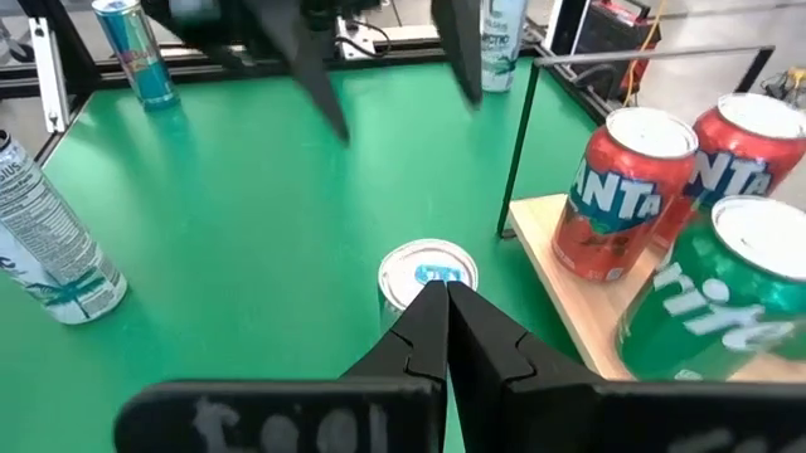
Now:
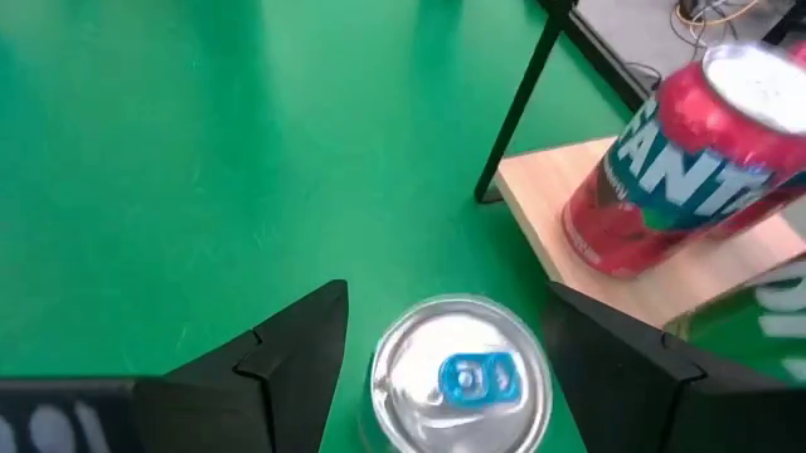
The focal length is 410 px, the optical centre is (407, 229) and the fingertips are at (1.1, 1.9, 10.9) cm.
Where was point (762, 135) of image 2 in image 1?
[638, 159]
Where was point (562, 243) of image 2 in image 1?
[552, 258]
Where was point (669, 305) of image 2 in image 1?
[631, 296]
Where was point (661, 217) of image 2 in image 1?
[600, 222]
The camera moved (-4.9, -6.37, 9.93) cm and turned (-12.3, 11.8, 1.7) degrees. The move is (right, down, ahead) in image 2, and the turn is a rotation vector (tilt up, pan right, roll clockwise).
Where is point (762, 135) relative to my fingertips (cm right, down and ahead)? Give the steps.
In image 1: (638, 159)
Lens distortion: small
Corrected for the turn = (638, 159) rotated by (12.3, -11.8, -1.7) degrees = (544, 68)
Shift in x = 544 - 762 = -218 px
Pixels from centre = 544 - 407 = 137 px
Depth = (focal length × move right - pixels from centre × move ahead) / shift = (410 × (-4.9) - 137 × 9.93) / (-218) = (-2009 - 1360.41) / (-218) = -3369.41 / (-218) = 15.5 cm
Right of the camera ≈ 13.6 cm
Down from the camera ≈ -3.6 cm
Offset = (right, down, depth) - fingertips = (13.6, -3.6, 15.5) - (1.1, 1.9, 10.9) = (12.5, -5.5, 4.6) cm
Would the fingertips close on that exact spot? no
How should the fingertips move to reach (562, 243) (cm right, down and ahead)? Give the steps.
In image 1: (552, 258)
Lens distortion: small
Corrected for the turn = (552, 258) rotated by (12.3, -11.8, -1.7) degrees = (462, 167)
Shift in x = 462 - 562 = -100 px
Pixels from centre = 462 - 407 = 55 px
Depth = (focal length × move right - pixels from centre × move ahead) / shift = (410 × (-4.9) - 55 × 9.93) / (-100) = (-2009 - 546.15) / (-100) = -2555.15 / (-100) = 25.6 cm
Right of the camera = (x - centre x) × depth / focal length = (562 - 407) × 25.6 / 410 = 9.7 cm
Down from the camera = (y - centre y) × depth / focal length = (243 - 229) × 25.6 / 410 = 0.9 cm
Offset = (right, down, depth) - fingertips = (9.7, 0.9, 25.6) - (1.1, 1.9, 10.9) = (8.6, -1.0, 14.7) cm
Would the fingertips close on that exact spot? no
